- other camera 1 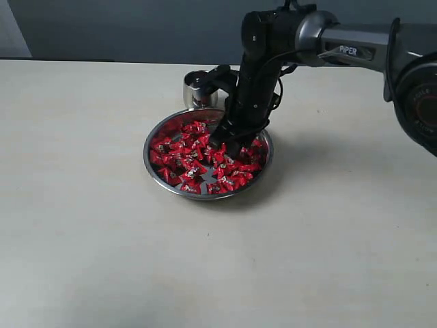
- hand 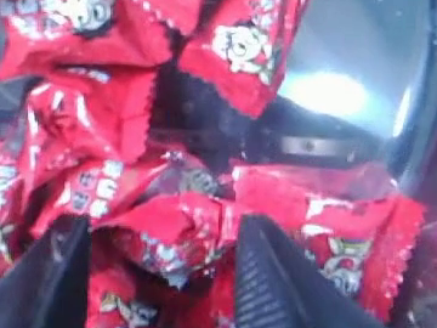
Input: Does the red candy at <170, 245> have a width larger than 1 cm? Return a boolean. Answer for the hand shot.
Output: true
